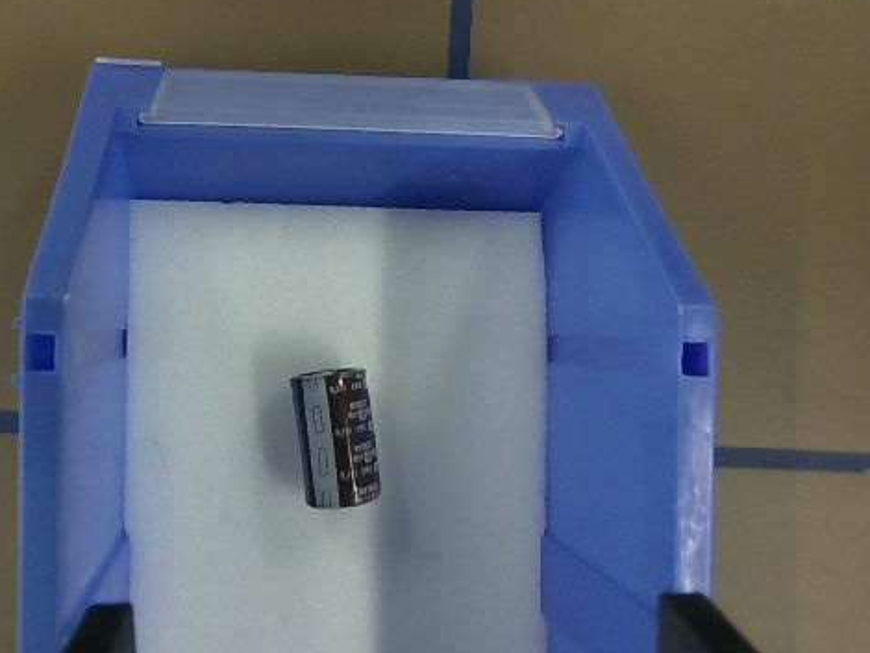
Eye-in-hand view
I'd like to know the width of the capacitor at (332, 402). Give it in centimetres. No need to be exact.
3 centimetres
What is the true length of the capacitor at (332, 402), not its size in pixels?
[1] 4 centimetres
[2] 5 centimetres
2
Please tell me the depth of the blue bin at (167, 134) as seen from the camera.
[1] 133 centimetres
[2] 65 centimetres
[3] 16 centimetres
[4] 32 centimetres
4
